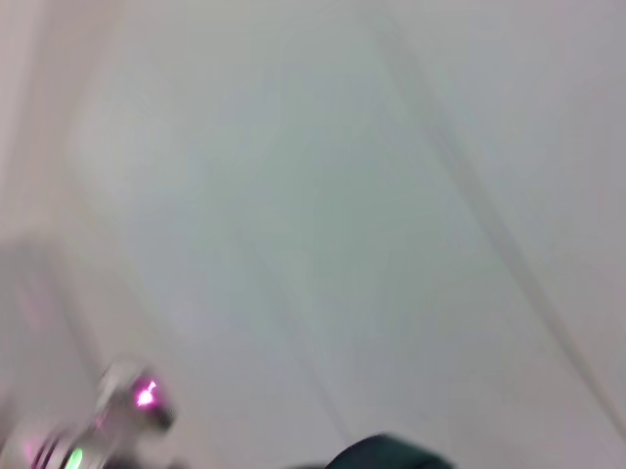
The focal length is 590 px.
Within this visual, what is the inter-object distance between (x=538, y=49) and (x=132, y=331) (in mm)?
958

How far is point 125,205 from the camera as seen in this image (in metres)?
1.109

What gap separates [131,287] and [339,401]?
21.51 inches

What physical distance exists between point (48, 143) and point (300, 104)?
31.47 inches

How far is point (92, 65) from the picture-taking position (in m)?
1.078

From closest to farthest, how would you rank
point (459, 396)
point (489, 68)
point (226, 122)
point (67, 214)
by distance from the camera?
point (489, 68)
point (459, 396)
point (226, 122)
point (67, 214)

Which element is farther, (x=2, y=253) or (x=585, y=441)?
(x=2, y=253)

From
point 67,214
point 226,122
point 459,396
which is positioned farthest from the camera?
point 67,214

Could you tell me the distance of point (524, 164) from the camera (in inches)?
21.85

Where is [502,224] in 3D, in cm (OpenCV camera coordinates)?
(17.9, -1.2, 58.4)

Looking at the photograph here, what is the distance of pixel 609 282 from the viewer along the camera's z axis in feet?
1.733

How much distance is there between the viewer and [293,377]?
86.4cm

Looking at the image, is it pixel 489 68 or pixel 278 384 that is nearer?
pixel 489 68

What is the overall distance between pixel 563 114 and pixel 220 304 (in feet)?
2.006

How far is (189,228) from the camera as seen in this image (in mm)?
971

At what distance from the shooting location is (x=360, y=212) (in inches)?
27.74

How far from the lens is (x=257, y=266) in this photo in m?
0.866

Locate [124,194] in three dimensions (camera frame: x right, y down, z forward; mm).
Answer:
(-360, -77, 1100)

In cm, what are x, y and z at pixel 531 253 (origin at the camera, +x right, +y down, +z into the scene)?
(20.3, 1.6, 57.1)

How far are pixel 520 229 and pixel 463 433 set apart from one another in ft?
0.849

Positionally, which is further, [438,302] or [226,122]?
[226,122]

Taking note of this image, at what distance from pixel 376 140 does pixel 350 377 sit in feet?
1.045

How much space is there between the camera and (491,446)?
66.1cm
